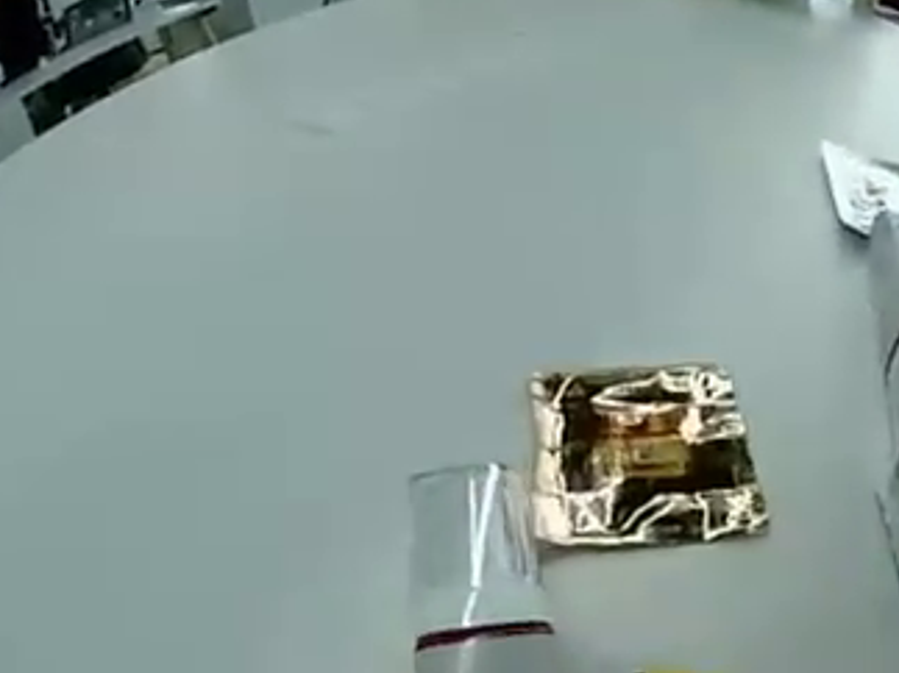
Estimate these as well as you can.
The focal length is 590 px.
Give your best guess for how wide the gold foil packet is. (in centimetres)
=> 6.2 cm.
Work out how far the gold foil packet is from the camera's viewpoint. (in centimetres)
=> 16.1 cm.
